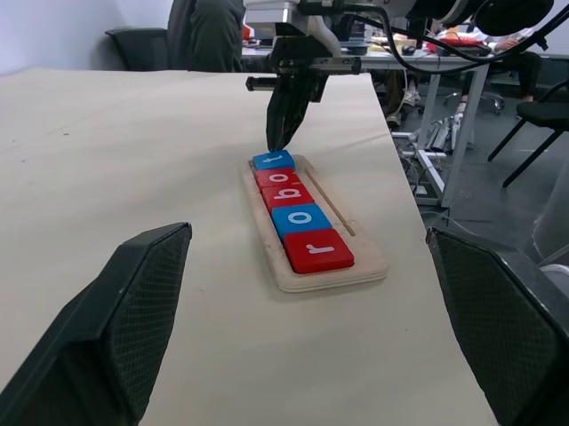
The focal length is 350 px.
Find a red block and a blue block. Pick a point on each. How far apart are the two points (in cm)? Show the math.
Red block: pixel (321, 250), depth ≈ 20.0 cm
Blue block: pixel (303, 217), depth ≈ 23.0 cm
Gap in the image plane ≈ 2.0 cm
Depth gap = 23.0 − 20.0 = 3.0 cm
Straight-line distance = √(gap in the image plane² + depth gap²) = √(2.0² + 3.0²) = 3.6 cm
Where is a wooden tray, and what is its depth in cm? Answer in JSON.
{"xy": [370, 266], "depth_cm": 19.0}
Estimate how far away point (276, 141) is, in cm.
32.2
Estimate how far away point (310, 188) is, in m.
0.277
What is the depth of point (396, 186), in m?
0.295
